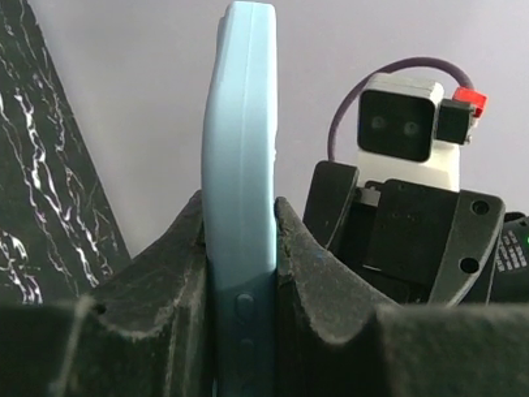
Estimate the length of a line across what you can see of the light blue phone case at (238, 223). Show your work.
True size: about 1.2 cm
Edges: (203, 223), (274, 223)
Size in the image = 274 - 203 = 71 px
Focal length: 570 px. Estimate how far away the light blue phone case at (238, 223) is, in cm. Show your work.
Distance from the camera = focal length * true size / size in the image = 570 * 1.2 / 71 = 9.6 cm
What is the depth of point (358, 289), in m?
0.082
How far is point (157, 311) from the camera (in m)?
0.073
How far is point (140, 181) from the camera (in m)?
0.807
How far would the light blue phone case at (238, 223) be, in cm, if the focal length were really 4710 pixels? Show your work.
Distance from the camera = focal length * true size / size in the image = 4710 * 1.2 / 71 = 79.6 cm
